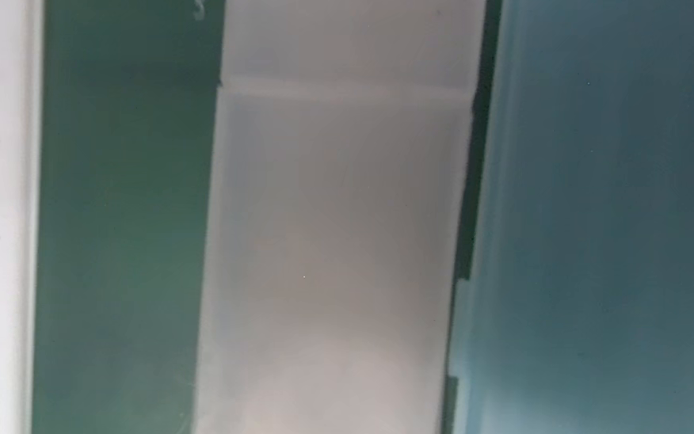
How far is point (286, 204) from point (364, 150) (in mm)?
26

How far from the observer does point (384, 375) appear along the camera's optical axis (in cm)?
15.0

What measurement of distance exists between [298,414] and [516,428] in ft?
0.190

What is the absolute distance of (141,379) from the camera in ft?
0.571

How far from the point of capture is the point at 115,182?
172 mm

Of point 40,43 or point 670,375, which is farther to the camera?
point 40,43

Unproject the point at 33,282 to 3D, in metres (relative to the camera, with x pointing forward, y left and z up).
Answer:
(0.176, 0.112, -0.022)

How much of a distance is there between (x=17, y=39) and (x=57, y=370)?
0.356 ft

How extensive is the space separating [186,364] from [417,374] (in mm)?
77

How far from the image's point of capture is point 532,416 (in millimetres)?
143

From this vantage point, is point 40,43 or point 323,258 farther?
point 40,43

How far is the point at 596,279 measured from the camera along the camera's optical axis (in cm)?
14.2

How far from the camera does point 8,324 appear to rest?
17.4 cm

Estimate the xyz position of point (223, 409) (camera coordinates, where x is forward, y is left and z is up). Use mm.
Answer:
(154, 37, -54)

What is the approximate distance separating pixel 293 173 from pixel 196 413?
74mm

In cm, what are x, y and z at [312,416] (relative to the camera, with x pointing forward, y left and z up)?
(15.1, 1.1, -5.3)

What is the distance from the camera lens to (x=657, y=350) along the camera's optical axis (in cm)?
14.1

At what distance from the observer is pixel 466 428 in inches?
5.76

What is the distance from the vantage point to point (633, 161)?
141 mm
